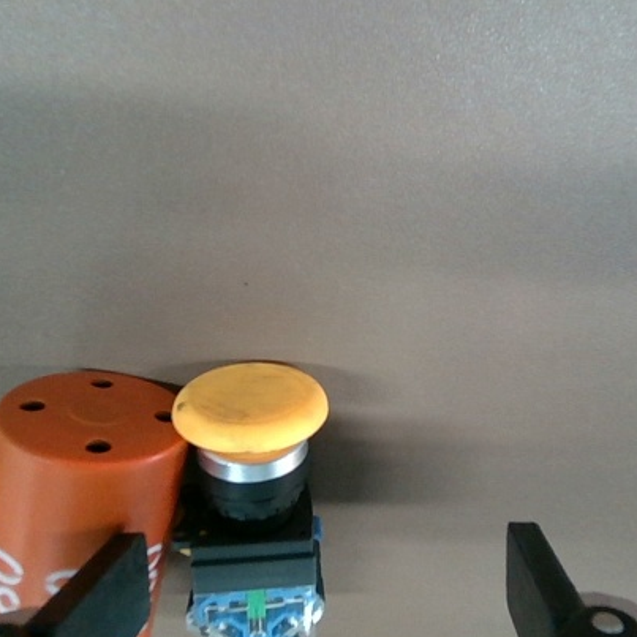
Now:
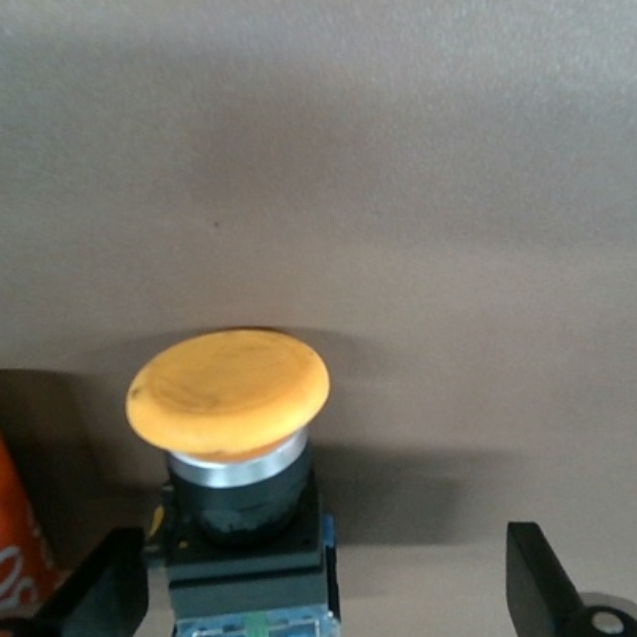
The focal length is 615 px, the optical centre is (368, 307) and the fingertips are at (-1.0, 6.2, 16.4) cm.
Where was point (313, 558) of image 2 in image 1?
[307, 545]
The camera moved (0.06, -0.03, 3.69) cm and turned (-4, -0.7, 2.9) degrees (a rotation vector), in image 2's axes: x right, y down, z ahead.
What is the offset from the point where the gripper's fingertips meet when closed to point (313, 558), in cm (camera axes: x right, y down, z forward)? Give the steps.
Match in image 1: (307, 545)
Lens distortion: small
Without the rotation = (307, 545) rotated by (4, 0.7, -2.9) degrees = (327, 499)
Disparity in y = 499 − 558 = -59 px
Pixels from centre = 499 − 307 = 192 px
Depth = (focal length × move down − pixels from centre × move ahead) ÷ disparity = (615 × (-0.03) − 192 × 3.69) ÷ (-59) = (-18.45 − 708.48) ÷ (-59) = -726.93 ÷ (-59) = 12.3 cm
Right of the camera = (x − centre x) × depth ÷ focal length = (313 − 368) × 12.3 ÷ 615 = -1.1 cm
Down from the camera = (y − centre y) × depth ÷ focal length = (558 − 307) × 12.3 ÷ 615 = 5.0 cm
Offset = (right, down, depth) − fingertips = (-1.1, 5.0, 12.3) − (-1.0, 6.2, 16.4) = (-0.1, -1.2, -4.1) cm
Is that point where the fingertips would close? maybe
